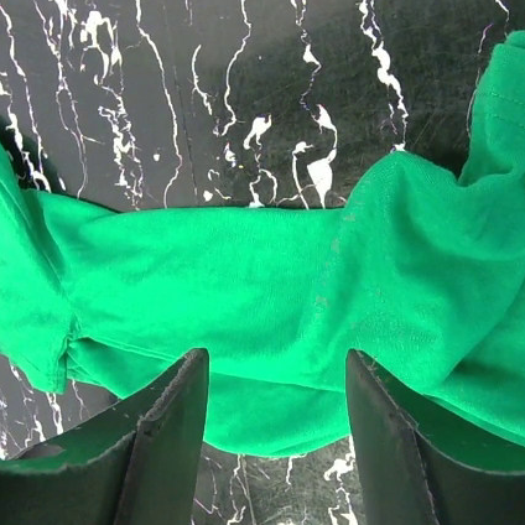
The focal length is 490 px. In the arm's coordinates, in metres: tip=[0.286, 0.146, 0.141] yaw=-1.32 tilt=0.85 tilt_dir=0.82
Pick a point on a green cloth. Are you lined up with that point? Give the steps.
Green cloth: at (497, 285)
Where the gripper would land, going straight down: (382, 306)
Offset right in the image: about 0.049 m
Offset up in the image: about 0.013 m
Image right, in the arm's axes = (cos(yaw), sin(yaw)) = (cos(-1.32), sin(-1.32)) = (0.248, -0.969)
Image up, in the arm's axes = (-sin(yaw), cos(yaw)) = (0.969, 0.248)
Move = offset right * image right + offset up * image up = 0.049 * (0.248, -0.969) + 0.013 * (0.969, 0.248) = (0.025, -0.044) m
New position = tip + move = (0.286, 0.146) + (0.025, -0.044) = (0.311, 0.102) m
Length of the move = sqrt(0.025^2 + (-0.044)^2) = 0.051 m
Lined up (within 0.02 m)? 0.051 >= 0.02, so no
